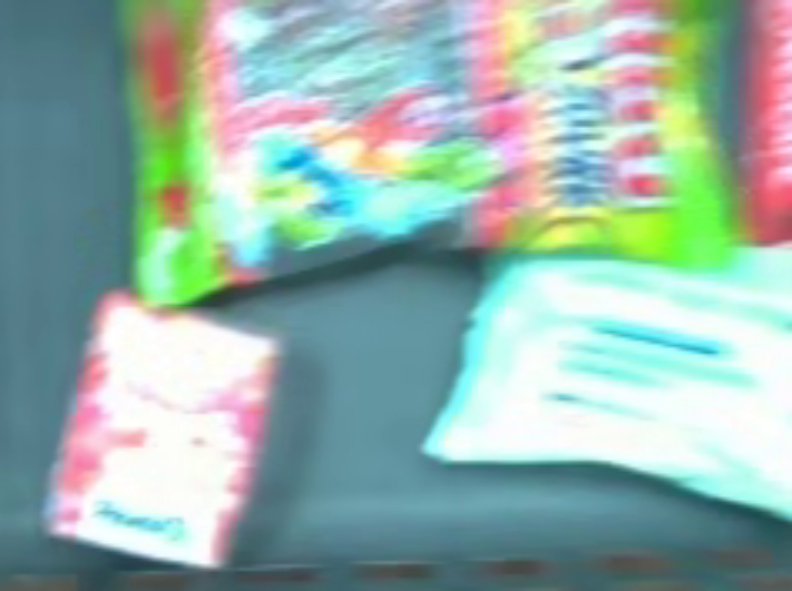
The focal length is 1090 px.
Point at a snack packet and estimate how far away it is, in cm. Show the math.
Location: (162, 445)
Edge pixels: (133, 552), (195, 320)
Span in pixels = sqrt((195 - 133)^2 + (552 - 320)^2) = 240 px
Physical span ≈ 7.0 cm
Distance from the camera = focal length * physical span / span in pixels = 1090 * 7.0 / 240 = 31.8 cm
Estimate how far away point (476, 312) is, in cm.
33.7
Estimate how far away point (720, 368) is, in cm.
31.9
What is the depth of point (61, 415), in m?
0.339
